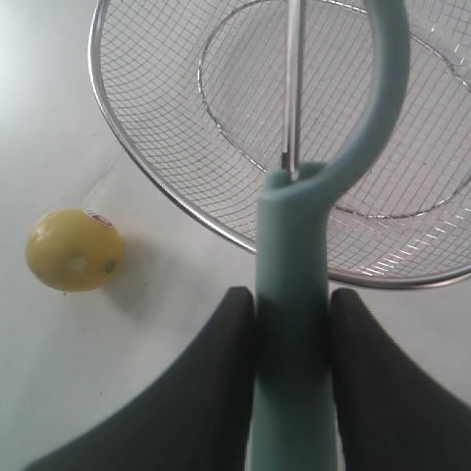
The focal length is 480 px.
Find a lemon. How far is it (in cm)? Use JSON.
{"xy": [75, 250], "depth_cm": 31.3}
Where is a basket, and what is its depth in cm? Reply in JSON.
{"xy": [415, 283], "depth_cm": 22.4}
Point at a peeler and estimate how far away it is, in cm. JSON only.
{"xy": [292, 246], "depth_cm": 11.0}
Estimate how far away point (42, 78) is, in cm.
40.8
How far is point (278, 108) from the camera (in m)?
0.33
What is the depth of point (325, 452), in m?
0.11
